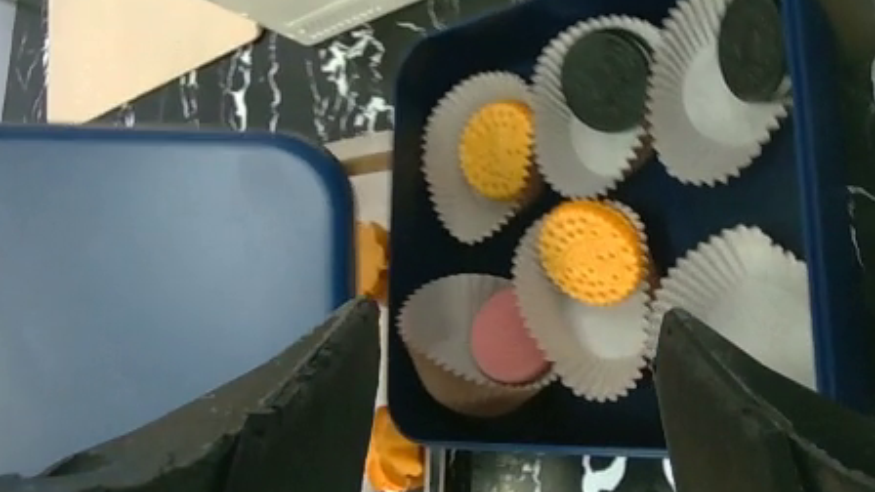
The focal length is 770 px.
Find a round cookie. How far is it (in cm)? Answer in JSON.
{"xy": [604, 75], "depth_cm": 33.0}
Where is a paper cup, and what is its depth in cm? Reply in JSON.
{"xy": [709, 133], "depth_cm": 31.4}
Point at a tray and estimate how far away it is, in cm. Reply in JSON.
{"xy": [809, 192], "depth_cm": 24.3}
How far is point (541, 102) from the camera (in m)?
0.343
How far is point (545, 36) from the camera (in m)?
0.349
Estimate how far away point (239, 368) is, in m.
0.210
